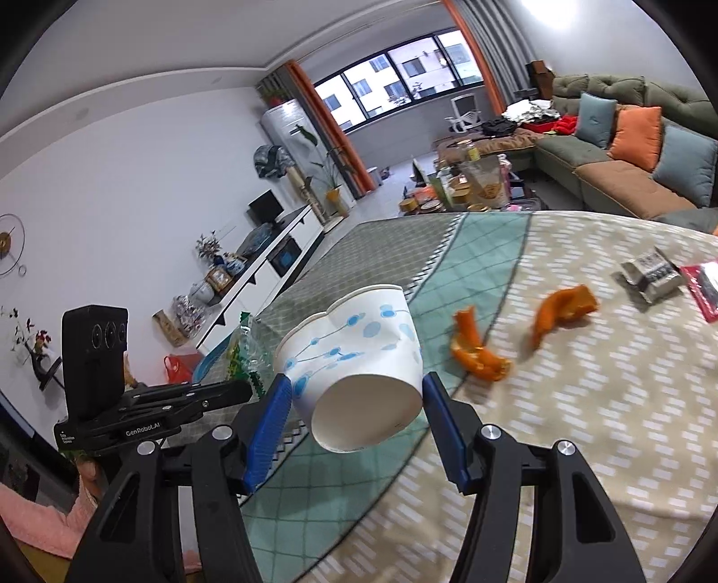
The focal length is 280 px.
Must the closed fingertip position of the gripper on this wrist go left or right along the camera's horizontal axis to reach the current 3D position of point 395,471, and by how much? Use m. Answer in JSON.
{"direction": "right", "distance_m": 0.023}

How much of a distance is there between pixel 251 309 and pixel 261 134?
2.410 m

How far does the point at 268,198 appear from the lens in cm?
266.7

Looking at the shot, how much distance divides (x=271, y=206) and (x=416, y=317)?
2.855 m

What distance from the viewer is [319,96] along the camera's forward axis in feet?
9.089

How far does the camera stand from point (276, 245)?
2.279 m

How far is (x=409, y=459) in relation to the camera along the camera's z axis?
144mm

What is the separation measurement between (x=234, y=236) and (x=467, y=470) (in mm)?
2604

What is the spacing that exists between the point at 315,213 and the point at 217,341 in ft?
6.478

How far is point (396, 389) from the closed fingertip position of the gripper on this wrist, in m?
0.026

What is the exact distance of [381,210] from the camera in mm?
2783

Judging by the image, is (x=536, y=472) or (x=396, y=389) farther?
(x=396, y=389)

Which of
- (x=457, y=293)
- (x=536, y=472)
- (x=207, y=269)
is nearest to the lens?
(x=536, y=472)

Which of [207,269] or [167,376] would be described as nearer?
[167,376]

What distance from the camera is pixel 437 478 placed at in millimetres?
126

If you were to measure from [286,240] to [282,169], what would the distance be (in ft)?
3.608

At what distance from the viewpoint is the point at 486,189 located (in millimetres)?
892

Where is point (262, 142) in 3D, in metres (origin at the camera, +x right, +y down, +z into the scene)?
(-1.139, -2.042, 2.809)

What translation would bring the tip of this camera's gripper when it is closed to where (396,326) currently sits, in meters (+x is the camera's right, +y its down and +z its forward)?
(0.020, -0.028, 0.006)

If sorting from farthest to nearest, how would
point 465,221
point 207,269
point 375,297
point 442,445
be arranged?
point 207,269 → point 465,221 → point 375,297 → point 442,445

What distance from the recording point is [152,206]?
1585mm

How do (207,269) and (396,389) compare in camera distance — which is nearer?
(396,389)

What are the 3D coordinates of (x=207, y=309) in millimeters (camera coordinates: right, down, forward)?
(-1051, 5, 1770)

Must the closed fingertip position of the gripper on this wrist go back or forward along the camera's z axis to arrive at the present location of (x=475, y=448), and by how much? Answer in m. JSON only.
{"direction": "back", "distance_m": 0.057}

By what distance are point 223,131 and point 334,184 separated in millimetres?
1531

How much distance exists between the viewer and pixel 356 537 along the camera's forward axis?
0.119 meters

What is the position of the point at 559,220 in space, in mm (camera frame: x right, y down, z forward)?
(210, -90, 214)
